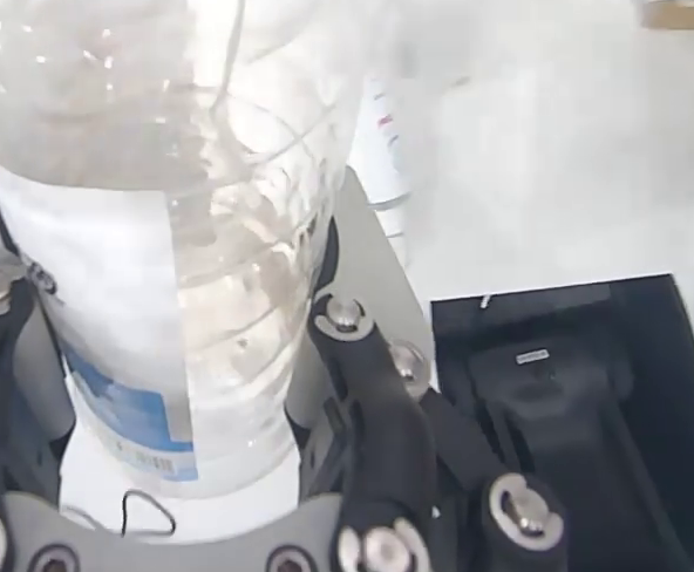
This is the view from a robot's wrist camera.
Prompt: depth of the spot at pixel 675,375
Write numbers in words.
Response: eight hundred thirty-two millimetres

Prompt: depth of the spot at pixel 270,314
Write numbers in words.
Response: one hundred millimetres

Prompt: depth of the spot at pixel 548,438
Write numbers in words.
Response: eight hundred seventy-eight millimetres

